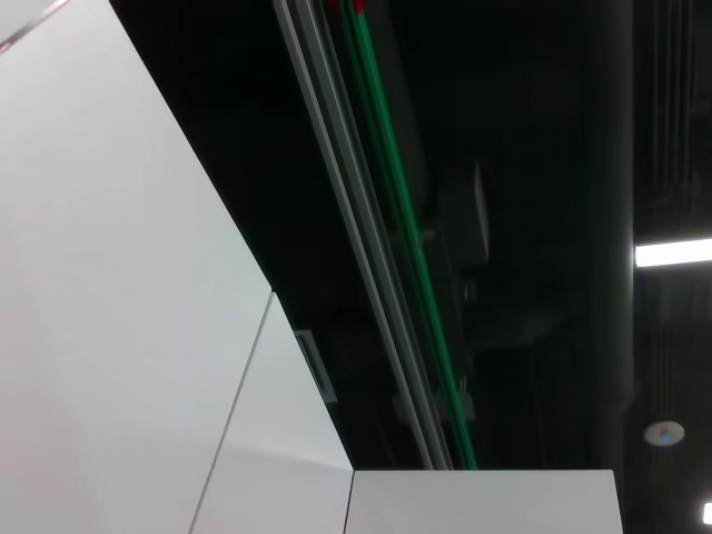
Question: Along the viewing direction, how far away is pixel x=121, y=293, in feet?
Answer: 1.8 ft, roughly.

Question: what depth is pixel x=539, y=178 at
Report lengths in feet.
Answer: Pixel x=539, y=178 sits about 7.8 ft away.

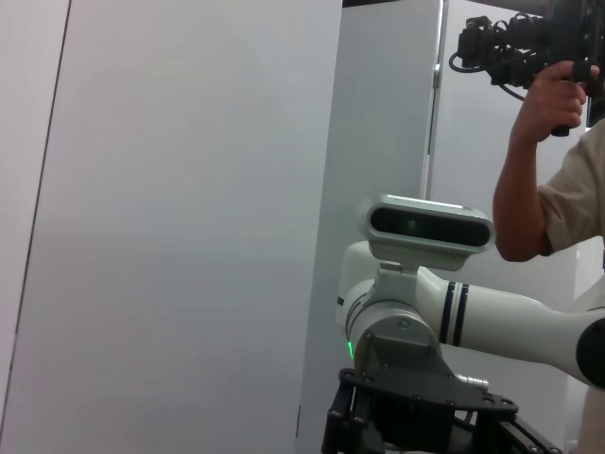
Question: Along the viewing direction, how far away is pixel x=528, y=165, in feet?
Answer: 2.6 ft, roughly.

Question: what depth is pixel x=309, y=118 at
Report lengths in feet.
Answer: Pixel x=309, y=118 sits about 2.7 ft away.

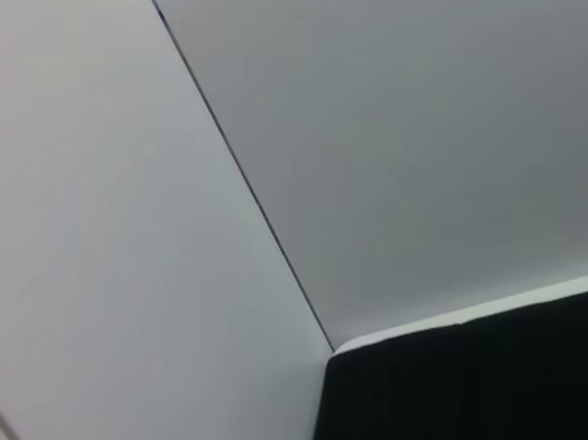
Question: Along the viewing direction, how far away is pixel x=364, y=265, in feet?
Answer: 2.9 ft, roughly.

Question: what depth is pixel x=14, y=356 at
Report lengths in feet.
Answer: Pixel x=14, y=356 sits about 1.6 ft away.

